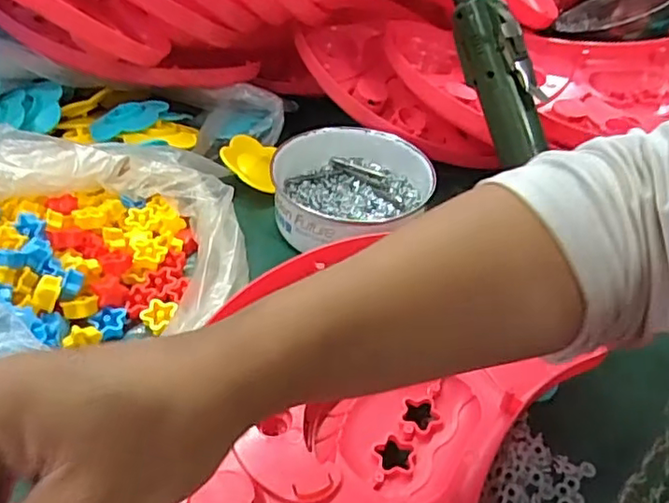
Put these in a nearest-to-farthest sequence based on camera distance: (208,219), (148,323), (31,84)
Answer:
(148,323), (208,219), (31,84)

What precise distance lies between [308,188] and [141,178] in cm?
15.5

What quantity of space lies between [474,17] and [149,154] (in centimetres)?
29.1

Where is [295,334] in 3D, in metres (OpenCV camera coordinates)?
(-0.014, 0.031, 0.223)

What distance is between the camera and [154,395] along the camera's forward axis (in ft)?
0.631

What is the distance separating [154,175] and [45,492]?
14.46 inches

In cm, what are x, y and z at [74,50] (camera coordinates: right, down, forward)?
(-23.5, -18.1, 54.9)

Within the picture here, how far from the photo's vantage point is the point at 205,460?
0.201 meters

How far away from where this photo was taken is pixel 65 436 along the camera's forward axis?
0.180 meters

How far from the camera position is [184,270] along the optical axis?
0.512 meters

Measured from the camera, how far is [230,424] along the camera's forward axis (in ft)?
0.678

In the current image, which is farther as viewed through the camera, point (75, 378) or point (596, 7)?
point (596, 7)

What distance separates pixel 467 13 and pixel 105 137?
0.344 metres

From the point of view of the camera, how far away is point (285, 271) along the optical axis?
0.441 meters

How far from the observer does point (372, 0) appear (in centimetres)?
62.3

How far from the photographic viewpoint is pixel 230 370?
0.208 meters

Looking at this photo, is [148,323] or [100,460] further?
[148,323]

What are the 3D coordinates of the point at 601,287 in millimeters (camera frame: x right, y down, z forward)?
(121, 16, 273)

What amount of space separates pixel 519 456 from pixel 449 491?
0.242 ft

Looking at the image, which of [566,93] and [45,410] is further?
[566,93]

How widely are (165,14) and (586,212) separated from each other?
0.400 meters

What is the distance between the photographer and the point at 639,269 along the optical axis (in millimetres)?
275

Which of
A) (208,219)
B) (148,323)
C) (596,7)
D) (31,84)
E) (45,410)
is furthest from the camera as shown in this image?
(596,7)
